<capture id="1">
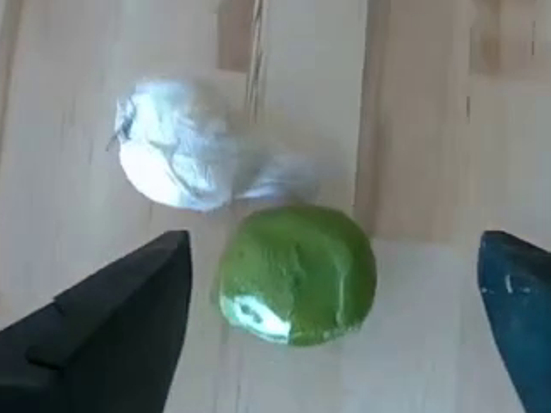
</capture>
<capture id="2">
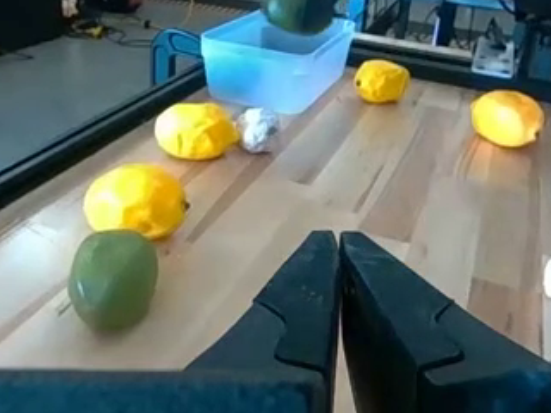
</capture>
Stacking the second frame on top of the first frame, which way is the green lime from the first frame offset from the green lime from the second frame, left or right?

Right.

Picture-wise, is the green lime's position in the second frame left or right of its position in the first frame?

Left.

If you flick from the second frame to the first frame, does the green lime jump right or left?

Right.

